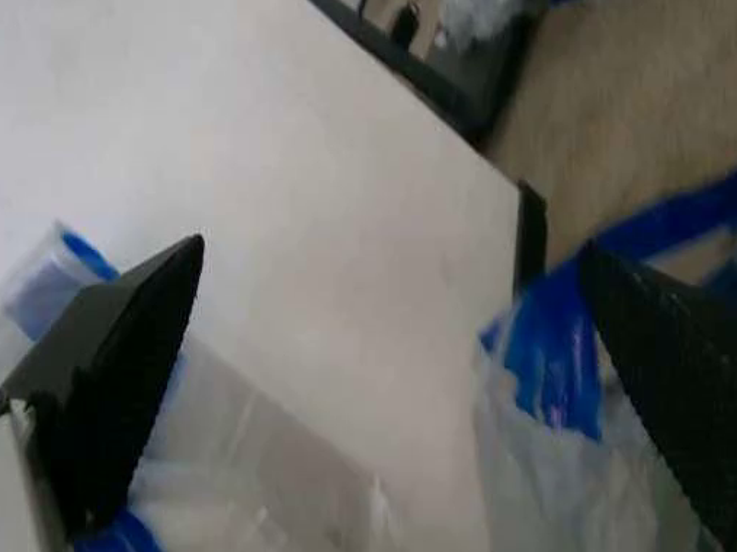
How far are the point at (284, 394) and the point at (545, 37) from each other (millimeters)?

790 millimeters.

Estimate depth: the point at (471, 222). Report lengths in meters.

0.651 meters.

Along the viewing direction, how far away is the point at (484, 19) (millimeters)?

962 millimeters.

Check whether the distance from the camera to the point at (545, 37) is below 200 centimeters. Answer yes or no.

Yes.

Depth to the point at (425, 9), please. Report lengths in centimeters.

191.6 centimeters.

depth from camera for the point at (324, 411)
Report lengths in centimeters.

45.9 centimeters.

